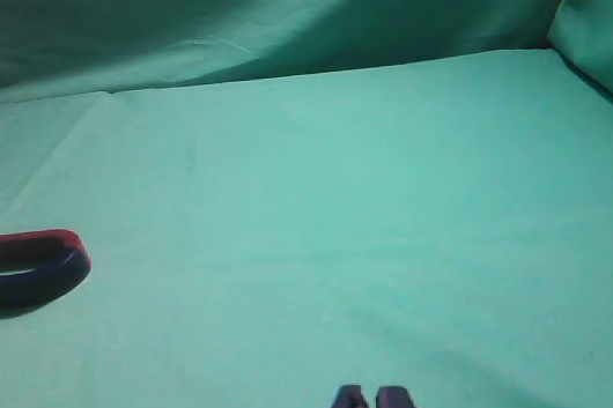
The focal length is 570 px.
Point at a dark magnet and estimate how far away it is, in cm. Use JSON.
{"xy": [41, 266], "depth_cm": 35.8}
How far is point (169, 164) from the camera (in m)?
0.480
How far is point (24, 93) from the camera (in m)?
0.635
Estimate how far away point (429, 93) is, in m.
0.539
